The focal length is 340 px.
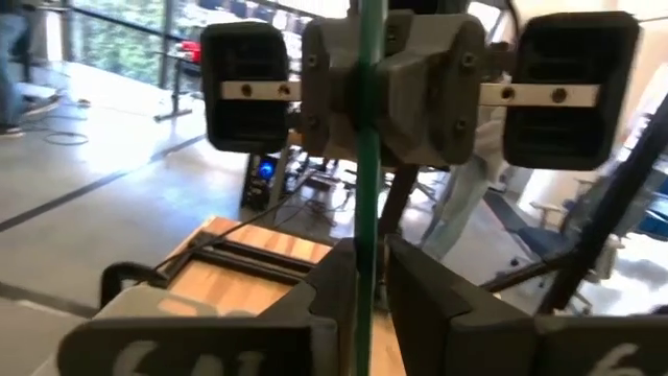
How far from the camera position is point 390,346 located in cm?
60.6

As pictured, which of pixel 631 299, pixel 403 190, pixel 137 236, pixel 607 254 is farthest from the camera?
pixel 631 299

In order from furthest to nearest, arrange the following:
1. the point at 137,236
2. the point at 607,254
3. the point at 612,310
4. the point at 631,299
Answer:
the point at 631,299, the point at 612,310, the point at 607,254, the point at 137,236

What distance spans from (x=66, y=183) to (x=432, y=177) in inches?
137.33

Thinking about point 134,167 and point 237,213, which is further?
point 134,167

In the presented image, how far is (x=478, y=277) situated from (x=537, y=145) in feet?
9.050

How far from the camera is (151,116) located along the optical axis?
427.8 cm

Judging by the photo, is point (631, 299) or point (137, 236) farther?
point (631, 299)

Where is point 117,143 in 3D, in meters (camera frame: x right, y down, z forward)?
(-2.143, -0.465, 3.265)

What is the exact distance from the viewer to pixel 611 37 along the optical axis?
0.429ft

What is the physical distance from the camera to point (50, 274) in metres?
1.628

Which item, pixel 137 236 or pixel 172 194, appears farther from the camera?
pixel 172 194

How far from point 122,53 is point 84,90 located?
69.2 centimetres

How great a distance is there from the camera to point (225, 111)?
0.175 m

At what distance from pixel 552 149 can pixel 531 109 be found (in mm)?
20

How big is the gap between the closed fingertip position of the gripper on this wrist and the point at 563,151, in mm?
102

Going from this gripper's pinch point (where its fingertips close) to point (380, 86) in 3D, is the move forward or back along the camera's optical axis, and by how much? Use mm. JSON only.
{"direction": "back", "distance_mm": 24}

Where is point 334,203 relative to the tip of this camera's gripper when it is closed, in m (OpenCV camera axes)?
(-0.037, 0.084, 2.868)

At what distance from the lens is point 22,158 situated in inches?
100.77

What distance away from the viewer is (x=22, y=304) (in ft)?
4.729

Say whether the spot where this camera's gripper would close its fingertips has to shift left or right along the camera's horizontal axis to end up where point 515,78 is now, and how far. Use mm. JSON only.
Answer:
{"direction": "right", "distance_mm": 68}

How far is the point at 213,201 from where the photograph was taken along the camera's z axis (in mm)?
2713

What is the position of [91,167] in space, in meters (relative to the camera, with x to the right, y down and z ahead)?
(-1.983, -0.192, 2.698)

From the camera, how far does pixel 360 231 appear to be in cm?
10.0

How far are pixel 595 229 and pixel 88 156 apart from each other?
3.475m

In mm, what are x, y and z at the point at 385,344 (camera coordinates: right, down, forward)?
(86, 274, 605)

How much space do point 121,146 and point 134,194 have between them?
1040 millimetres
